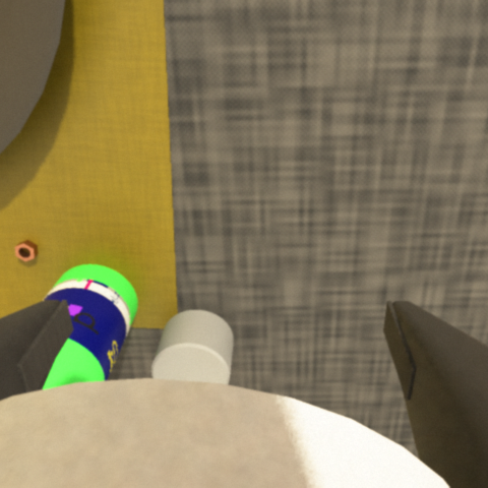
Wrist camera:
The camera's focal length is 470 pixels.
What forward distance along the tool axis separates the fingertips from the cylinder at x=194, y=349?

9.4 centimetres

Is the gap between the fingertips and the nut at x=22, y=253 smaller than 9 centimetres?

no

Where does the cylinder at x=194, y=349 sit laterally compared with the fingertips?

left by 2.9 centimetres

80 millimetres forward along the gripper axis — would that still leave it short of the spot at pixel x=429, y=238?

yes

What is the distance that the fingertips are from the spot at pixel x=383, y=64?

15.2 centimetres

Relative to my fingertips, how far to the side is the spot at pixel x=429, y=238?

right by 9.6 centimetres

